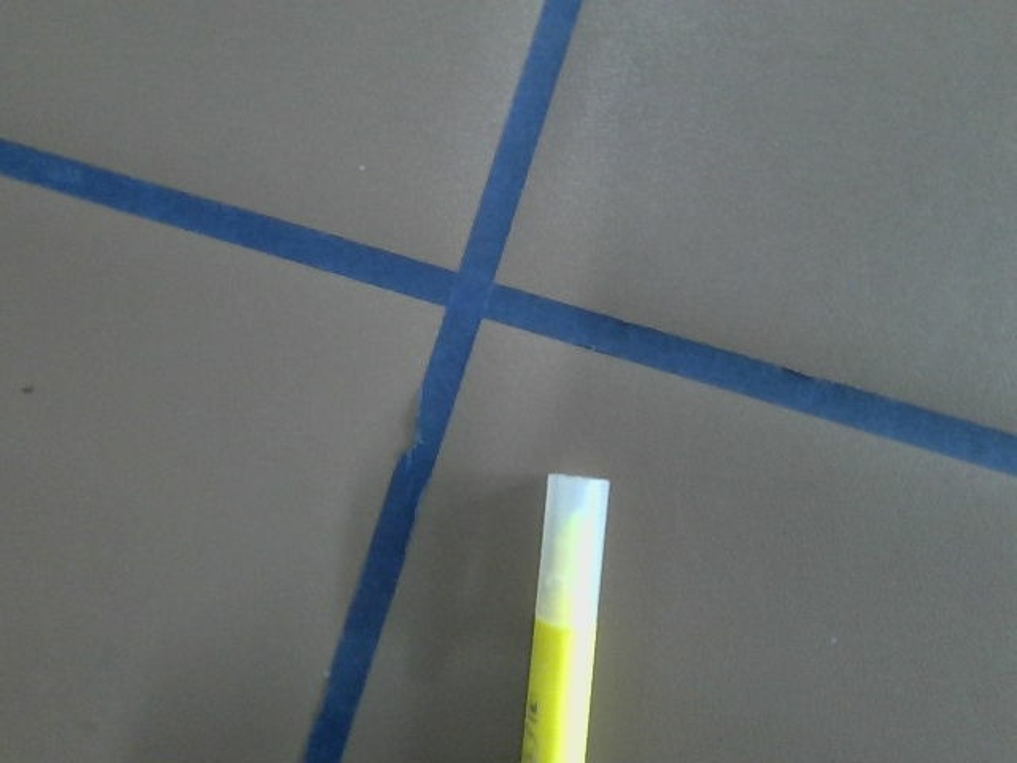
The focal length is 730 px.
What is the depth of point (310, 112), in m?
0.207
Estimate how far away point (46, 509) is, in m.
0.201
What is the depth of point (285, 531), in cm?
19.7
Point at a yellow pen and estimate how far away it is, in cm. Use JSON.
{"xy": [577, 499], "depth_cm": 18.2}
